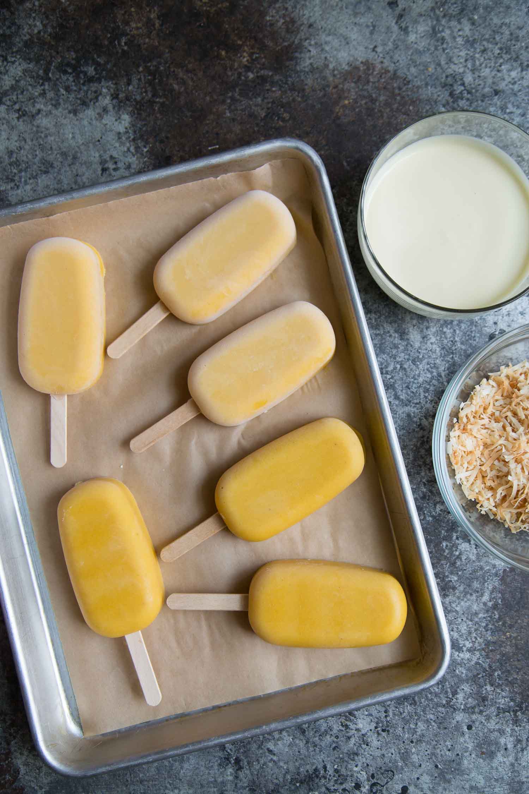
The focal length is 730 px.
Give me the range from the camera to the popsicle @ 315,605. In mm, please. Return JSON. Answer: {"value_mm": 417}
Measure the wooden popsicle stick @ 209,602 to the popsicle @ 315,605, straight line. In mm, please. Return JSON. Answer: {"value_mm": 62}
I'd like the distance from the camera to the surface at 309,551. In mm, please. Return JSON. Answer: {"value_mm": 437}
Give me the direct distance from the surface at 105,271 to the surface at 268,334. In mm, please. Return JSON. Answer: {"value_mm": 109}
If I'm looking through this camera, how far away is the wooden popsicle stick @ 209,602? In mm, please. Return JSON. Answer: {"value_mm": 427}
Distance of the surface at 278,151 from the lens? In mm, please. Return JSON. Answer: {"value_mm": 422}
